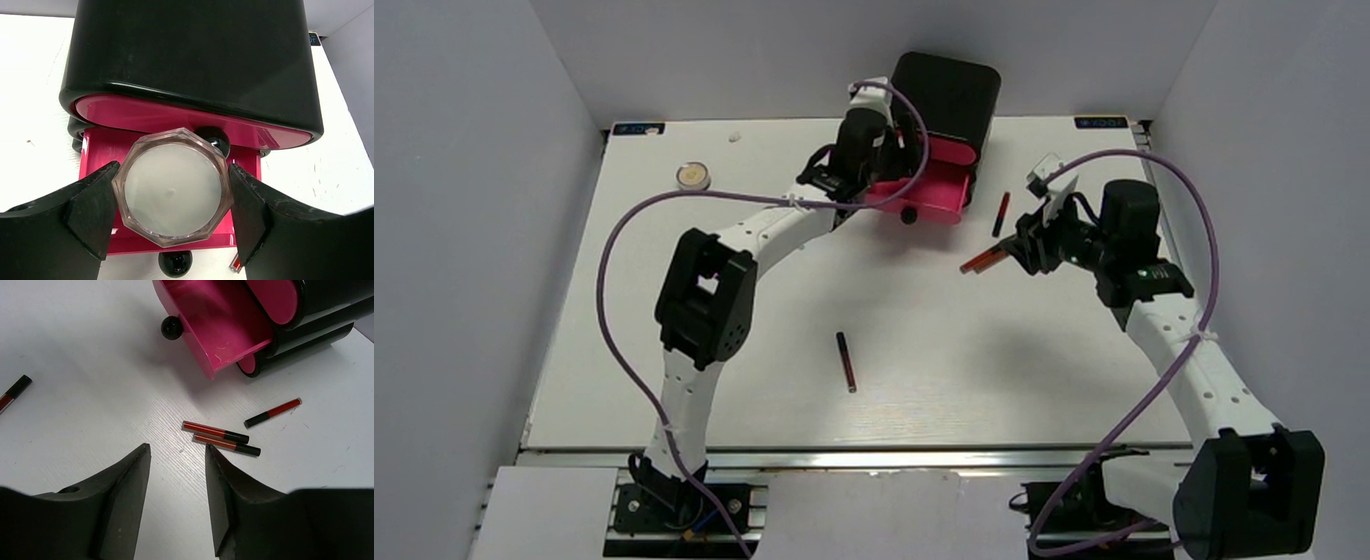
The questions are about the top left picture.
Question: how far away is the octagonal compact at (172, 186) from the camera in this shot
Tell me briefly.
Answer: Looking through the camera, the octagonal compact at (172, 186) is about 124mm away.

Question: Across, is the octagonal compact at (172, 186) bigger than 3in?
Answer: No.

